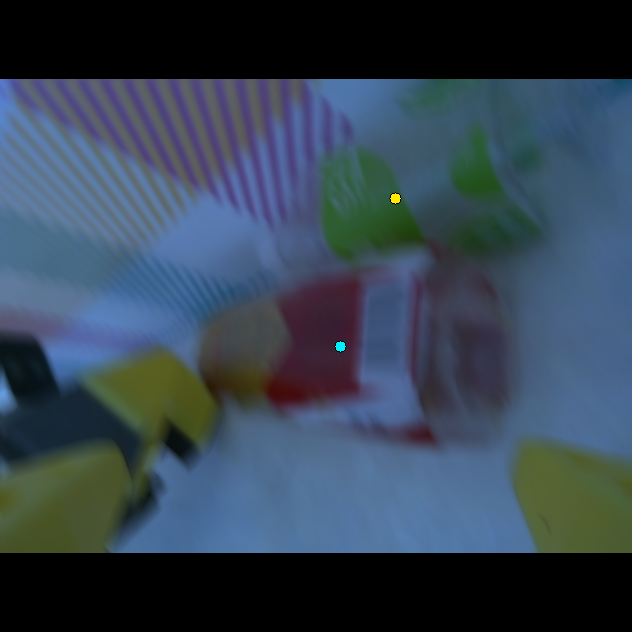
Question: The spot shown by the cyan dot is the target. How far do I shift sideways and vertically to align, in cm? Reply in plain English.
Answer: Move 0.8 cm right and 0.6 cm up.

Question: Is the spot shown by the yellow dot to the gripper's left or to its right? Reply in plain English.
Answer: Right, that's it.

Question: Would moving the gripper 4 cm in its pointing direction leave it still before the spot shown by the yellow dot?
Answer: yes

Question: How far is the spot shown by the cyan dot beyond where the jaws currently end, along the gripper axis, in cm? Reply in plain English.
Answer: Around 4.6 cm forward.

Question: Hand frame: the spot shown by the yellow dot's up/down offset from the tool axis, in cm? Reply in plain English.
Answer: Just 4.9 cm up.

